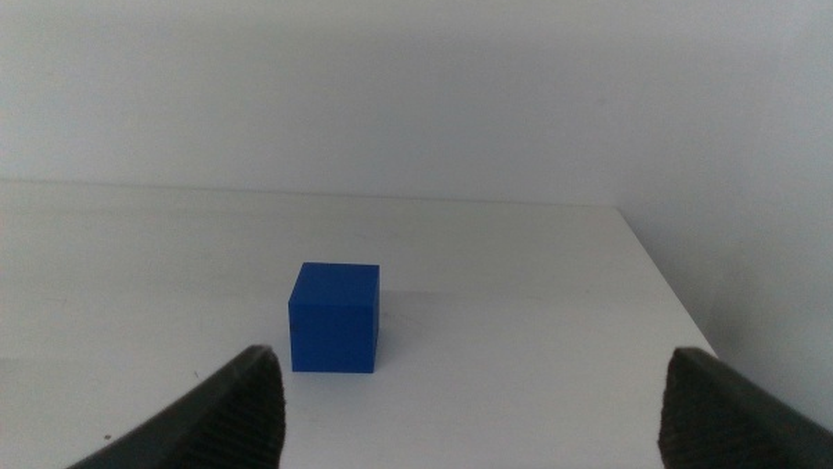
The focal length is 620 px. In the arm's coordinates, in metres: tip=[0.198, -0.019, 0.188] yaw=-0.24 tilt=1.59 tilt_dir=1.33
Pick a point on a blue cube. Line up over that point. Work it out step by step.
Blue cube: at (336, 318)
Spot straight below the gripper: below the image
Error right in the image ≈ -0.066 m
Error up in the image ≈ 0.233 m
Image right, in the arm's axes = (cos(yaw), sin(yaw)) = (cos(-0.24), sin(-0.24)) = (0.971, -0.238)
Image up, in the arm's axes = (-sin(yaw), cos(yaw)) = (0.238, 0.971)
Move = error right * image right + error up * image up = -0.066 * (0.971, -0.238) + 0.233 * (0.238, 0.971) = (-0.009, 0.242) m
New position = tip + move = (0.198, -0.019) + (-0.009, 0.242) = (0.189, 0.223) m
Distance to move = sqrt((-0.009)^2 + 0.242^2) = 0.242 m
Lined up before moving (within 0.02 m)? 0.242 >= 0.02, so no
